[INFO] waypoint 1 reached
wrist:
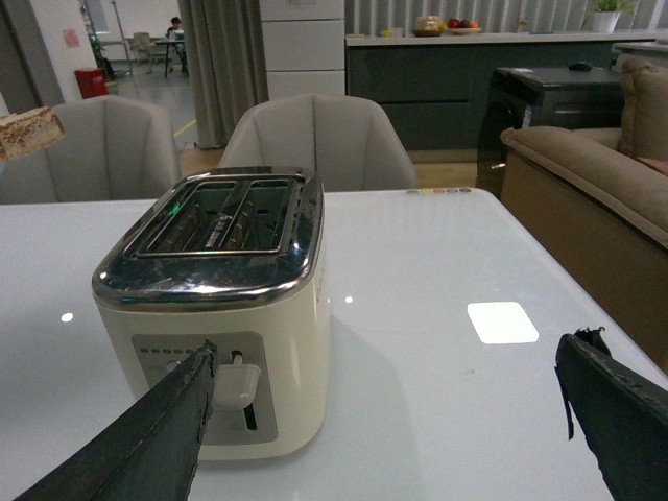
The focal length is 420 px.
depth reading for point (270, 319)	25.6 cm.
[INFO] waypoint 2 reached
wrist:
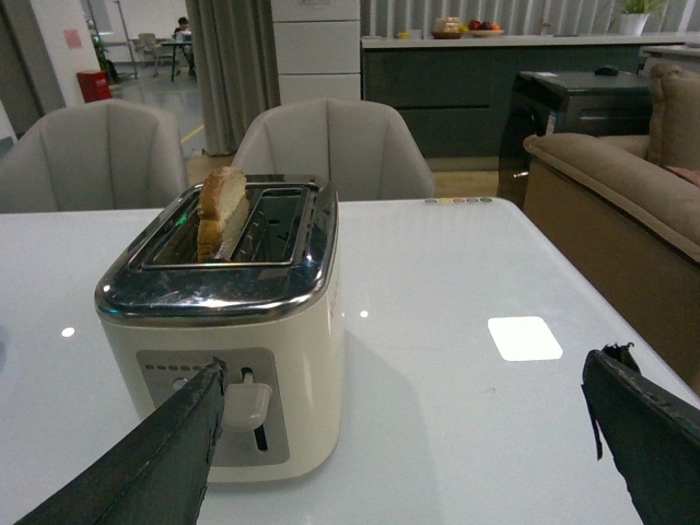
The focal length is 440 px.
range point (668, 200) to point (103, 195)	138.4 cm.
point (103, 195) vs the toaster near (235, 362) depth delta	81.5 cm.
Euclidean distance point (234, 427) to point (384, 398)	22.3 cm.
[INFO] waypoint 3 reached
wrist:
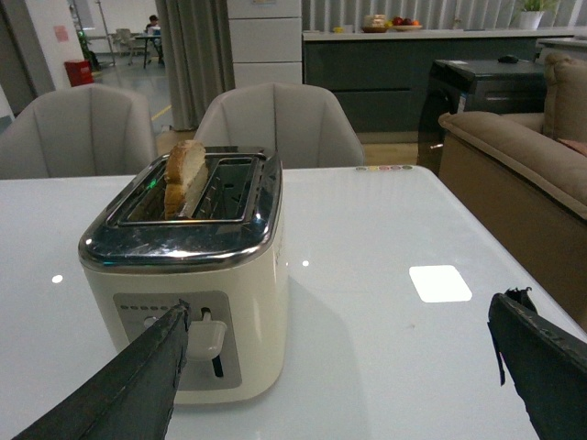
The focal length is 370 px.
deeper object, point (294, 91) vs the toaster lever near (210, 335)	Point (294, 91).
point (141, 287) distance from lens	25.0 cm.
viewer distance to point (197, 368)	29.2 cm.
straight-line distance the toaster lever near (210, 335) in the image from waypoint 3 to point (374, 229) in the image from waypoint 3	44.4 cm.
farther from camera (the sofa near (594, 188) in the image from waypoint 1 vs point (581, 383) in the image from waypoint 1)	The sofa near (594, 188) in the image from waypoint 1.
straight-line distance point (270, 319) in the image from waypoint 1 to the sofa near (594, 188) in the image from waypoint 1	122.1 cm.
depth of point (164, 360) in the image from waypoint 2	25.6 cm.
